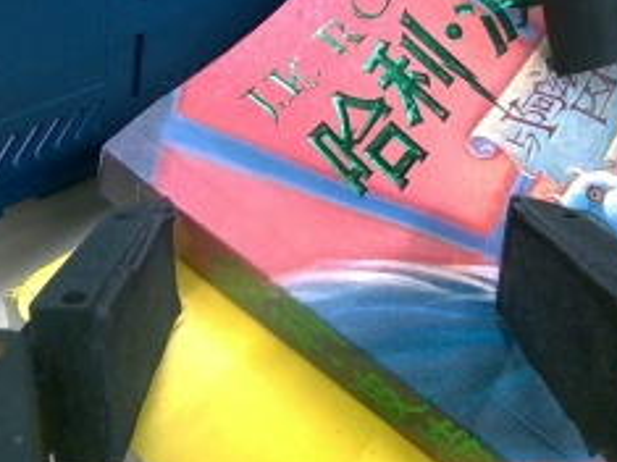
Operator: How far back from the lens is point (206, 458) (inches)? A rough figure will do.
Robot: Close to 4 in.
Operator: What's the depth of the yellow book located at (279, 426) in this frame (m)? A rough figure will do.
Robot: I'd estimate 0.10 m.
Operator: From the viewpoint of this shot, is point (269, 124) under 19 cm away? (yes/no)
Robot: yes
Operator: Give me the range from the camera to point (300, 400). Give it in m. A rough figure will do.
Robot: I'd say 0.09 m.
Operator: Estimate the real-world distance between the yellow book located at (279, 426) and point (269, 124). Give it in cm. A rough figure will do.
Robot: Roughly 5 cm.
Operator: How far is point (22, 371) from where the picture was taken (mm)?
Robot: The depth is 60 mm.
